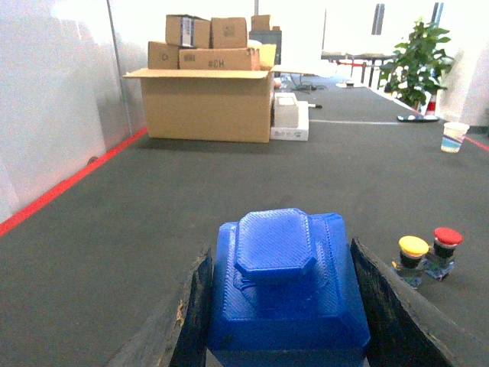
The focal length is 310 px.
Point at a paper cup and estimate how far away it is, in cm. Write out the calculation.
Position in the image: (454, 138)
Opposite edges: (451, 152), (457, 122)
Apparent size = sqrt((457 - 451)^2 + (152 - 122)^2) = 31 px
Actual size ≈ 10.1 cm
Depth = focal length * actual size / apparent size = 310 * 10.1 / 31 = 101.0 cm
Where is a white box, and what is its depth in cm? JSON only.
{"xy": [290, 121], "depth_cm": 113.5}
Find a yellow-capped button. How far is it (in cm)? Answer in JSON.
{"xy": [412, 258], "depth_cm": 44.6}
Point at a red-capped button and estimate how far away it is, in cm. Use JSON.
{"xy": [445, 251], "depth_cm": 47.3}
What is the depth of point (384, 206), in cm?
71.3
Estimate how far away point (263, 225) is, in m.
0.087
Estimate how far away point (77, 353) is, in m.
0.382
